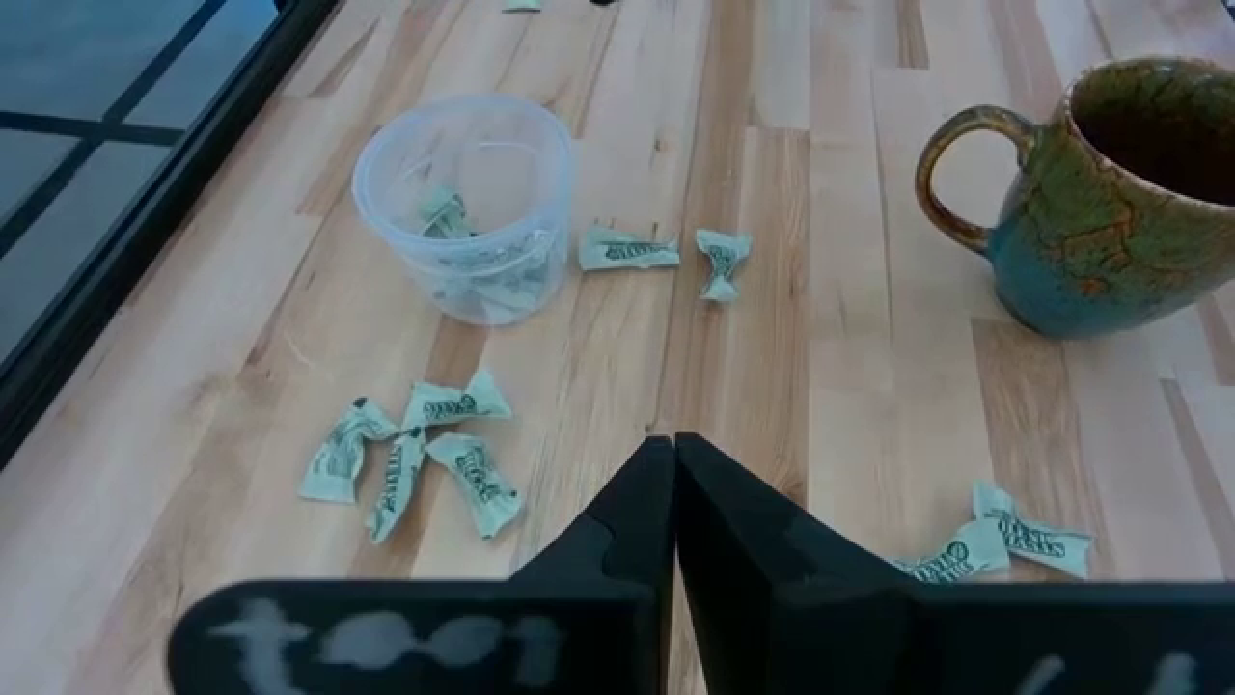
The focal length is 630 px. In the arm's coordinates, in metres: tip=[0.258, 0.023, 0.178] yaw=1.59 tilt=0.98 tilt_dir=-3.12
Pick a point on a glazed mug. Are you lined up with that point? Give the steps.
Glazed mug: pixel (1108, 248)
Spot straight below the gripper: (656, 660)
Error right in the image: about 0.195 m
Error up in the image: about 0.141 m
Image right, in the arm's axes = (cos(yaw), sin(yaw)) = (cos(1.59), sin(1.59)) = (-0.019, 1.000)
Image up, in the arm's axes = (-sin(yaw), cos(yaw)) = (-1.000, -0.019)
Move = error right * image right + error up * image up = 0.195 * (-0.019, 1.000) + 0.141 * (-1.000, -0.019) = (-0.145, 0.192) m
New position = tip + move = (0.258, 0.023) + (-0.145, 0.192) = (0.113, 0.215) m
Length of the move = sqrt((-0.145)^2 + 0.192^2) = 0.241 m
Lined up (within 0.02 m)? 0.241 >= 0.02, so no
